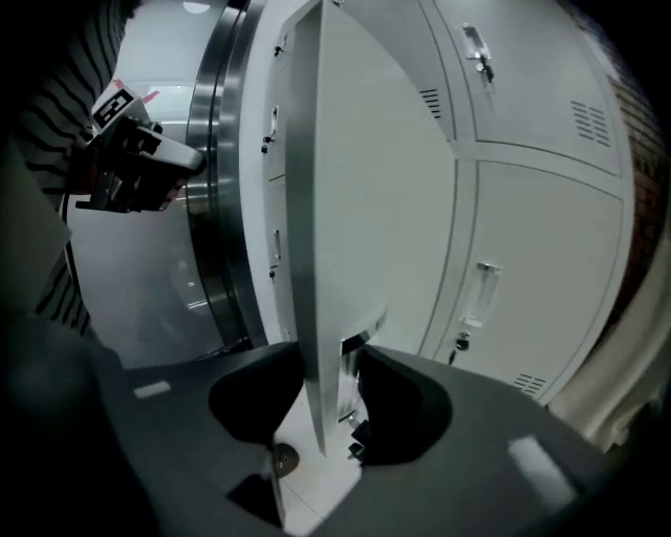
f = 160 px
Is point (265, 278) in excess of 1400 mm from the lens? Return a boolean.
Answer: False
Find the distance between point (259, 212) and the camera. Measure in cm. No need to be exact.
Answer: 55 cm.
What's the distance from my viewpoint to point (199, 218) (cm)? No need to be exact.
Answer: 46 cm.
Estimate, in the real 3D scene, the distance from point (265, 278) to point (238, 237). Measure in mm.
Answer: 201 mm.
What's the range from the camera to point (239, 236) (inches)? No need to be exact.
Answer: 20 in.
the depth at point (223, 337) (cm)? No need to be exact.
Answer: 61 cm.
